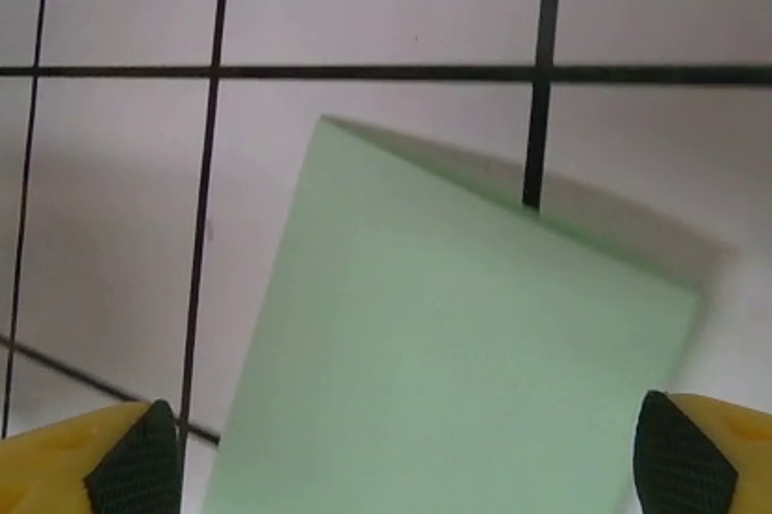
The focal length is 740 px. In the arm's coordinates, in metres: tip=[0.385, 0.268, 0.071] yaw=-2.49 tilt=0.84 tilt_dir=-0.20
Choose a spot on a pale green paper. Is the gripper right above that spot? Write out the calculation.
Pale green paper: pixel (455, 359)
Spot straight below the gripper: (584, 378)
Offset right in the image ~ -0.028 m
Offset up in the image ~ 0.003 m
Image right, in the arm's axes = (cos(yaw), sin(yaw)) = (cos(-2.49), sin(-2.49)) = (-0.795, -0.606)
Image up, in the arm's axes = (-sin(yaw), cos(yaw)) = (0.606, -0.795)
Move = offset right * image right + offset up * image up = -0.028 * (-0.795, -0.606) + 0.003 * (0.606, -0.795) = (0.024, 0.015) m
Target = tip + move = (0.385, 0.268) + (0.024, 0.015) = (0.409, 0.283) m
Distance to move = sqrt(0.024**2 + 0.015**2) = 0.028 m
Lined up (within 0.02 m)? 0.028 >= 0.02, so no
